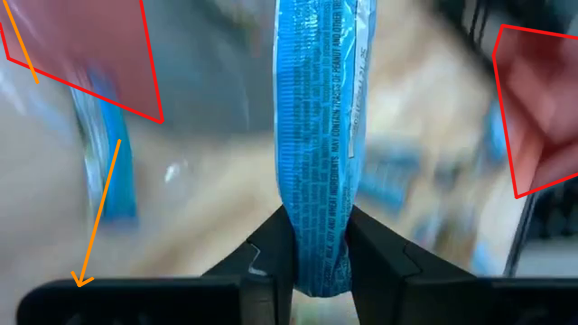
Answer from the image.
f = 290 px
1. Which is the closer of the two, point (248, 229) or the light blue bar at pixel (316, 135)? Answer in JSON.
{"answer": "light blue bar at pixel (316, 135)"}
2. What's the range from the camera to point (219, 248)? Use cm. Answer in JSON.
{"answer_cm": 25.1}
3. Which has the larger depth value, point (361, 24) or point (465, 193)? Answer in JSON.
{"answer": "point (465, 193)"}
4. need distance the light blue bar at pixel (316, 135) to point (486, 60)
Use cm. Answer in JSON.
{"answer_cm": 67.8}
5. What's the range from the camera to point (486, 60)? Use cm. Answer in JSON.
{"answer_cm": 59.2}
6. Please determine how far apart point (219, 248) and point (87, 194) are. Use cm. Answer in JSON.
{"answer_cm": 10.9}
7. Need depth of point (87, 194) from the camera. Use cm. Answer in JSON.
{"answer_cm": 21.8}
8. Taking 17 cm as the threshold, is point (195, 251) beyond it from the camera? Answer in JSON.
{"answer": true}
